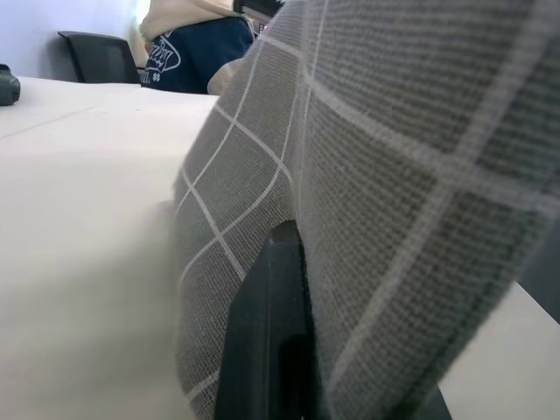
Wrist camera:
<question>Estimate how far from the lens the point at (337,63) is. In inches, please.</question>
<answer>2.6 inches.</answer>
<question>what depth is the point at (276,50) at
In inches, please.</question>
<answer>4.7 inches.</answer>
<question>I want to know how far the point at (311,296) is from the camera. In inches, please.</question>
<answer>2.5 inches.</answer>
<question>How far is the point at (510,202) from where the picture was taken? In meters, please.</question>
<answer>0.045 meters.</answer>
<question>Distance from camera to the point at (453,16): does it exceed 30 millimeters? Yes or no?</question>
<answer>Yes.</answer>
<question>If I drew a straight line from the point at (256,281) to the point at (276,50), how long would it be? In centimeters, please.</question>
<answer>8.7 centimeters.</answer>
